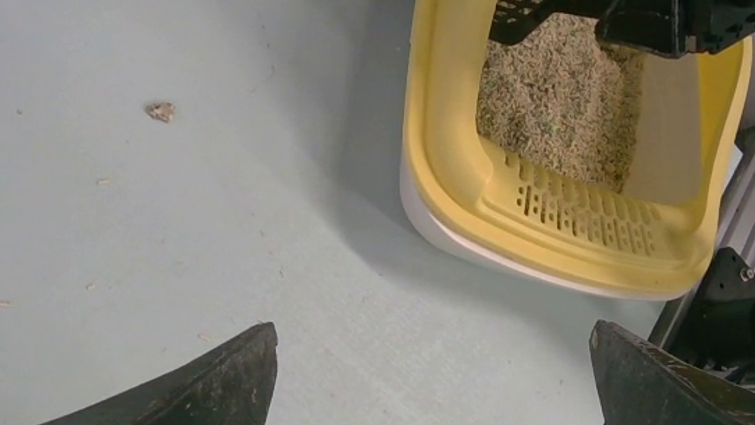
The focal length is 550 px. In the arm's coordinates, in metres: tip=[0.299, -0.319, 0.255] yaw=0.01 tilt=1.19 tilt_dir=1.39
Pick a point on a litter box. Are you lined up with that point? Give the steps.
Litter box: pixel (449, 128)
Spot straight below the gripper: (284, 373)
Gap right in the image ≈ 0.076 m
Gap up in the image ≈ 0.148 m
Image right, in the arm's axes = (cos(yaw), sin(yaw)) = (cos(0.01), sin(0.01)) = (1.000, 0.010)
Image up, in the arm's axes = (-sin(yaw), cos(yaw)) = (-0.010, 1.000)
Move = gap right × image right + gap up × image up = 0.076 × (1.000, 0.010) + 0.148 × (-0.010, 1.000) = (0.075, 0.149) m
New position = tip + move = (0.299, -0.319) + (0.075, 0.149) = (0.374, -0.170) m
Distance to move = √(0.075² + 0.149²) = 0.167 m
Lined up (within 0.02 m)? 0.167 ≥ 0.02, so no
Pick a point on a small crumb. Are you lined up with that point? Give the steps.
Small crumb: pixel (160, 112)
Spot straight below the gripper: (284, 373)
Gap right in the image ≈ -0.094 m
Gap up in the image ≈ 0.170 m
Image right, in the arm's axes = (cos(yaw), sin(yaw)) = (cos(0.01), sin(0.01)) = (1.000, 0.010)
Image up, in the arm's axes = (-sin(yaw), cos(yaw)) = (-0.010, 1.000)
Move = gap right × image right + gap up × image up = -0.094 × (1.000, 0.010) + 0.170 × (-0.010, 1.000) = (-0.096, 0.169) m
New position = tip + move = (0.299, -0.319) + (-0.096, 0.169) = (0.203, -0.150) m
Distance to move = √((-0.096)² + 0.169²) = 0.194 m
Lined up (within 0.02 m)? 0.194 ≥ 0.02, so no
